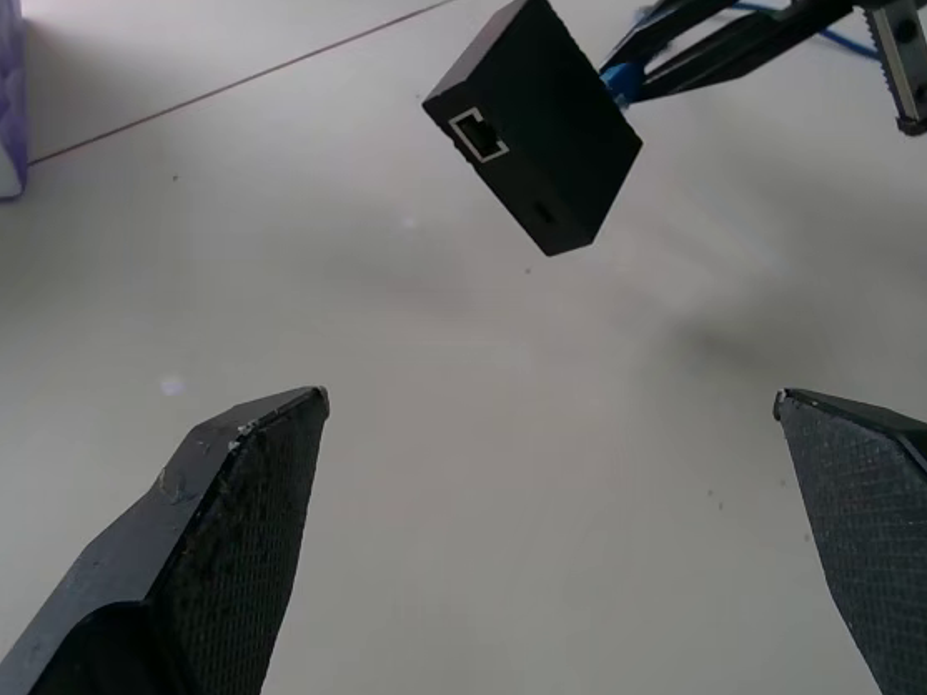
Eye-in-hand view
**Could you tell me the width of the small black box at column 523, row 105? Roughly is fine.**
approximately 0.05 meters

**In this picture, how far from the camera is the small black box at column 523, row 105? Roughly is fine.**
approximately 0.15 meters

